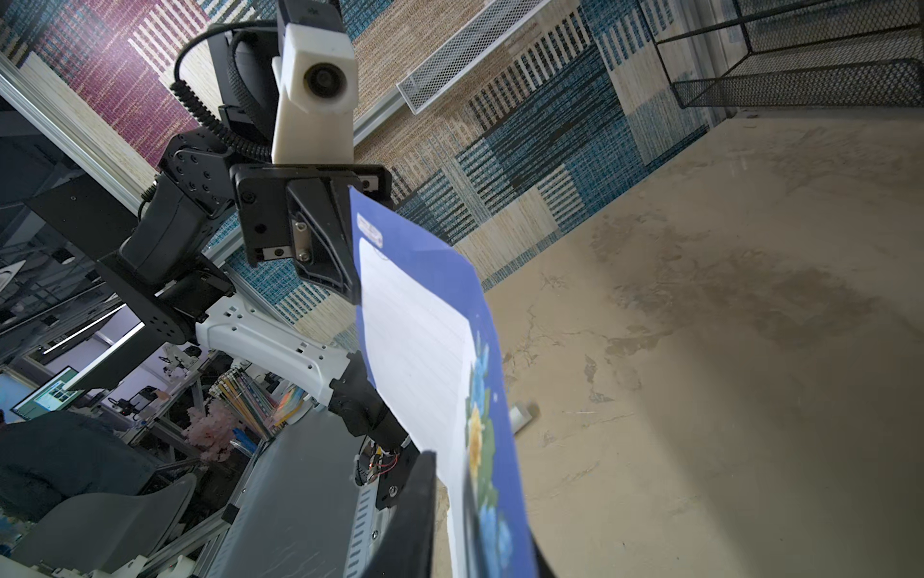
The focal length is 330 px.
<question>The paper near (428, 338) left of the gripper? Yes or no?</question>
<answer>yes</answer>
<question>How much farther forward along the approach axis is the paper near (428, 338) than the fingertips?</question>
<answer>5.3 cm</answer>
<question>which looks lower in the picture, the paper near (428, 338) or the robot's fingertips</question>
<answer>the robot's fingertips</answer>
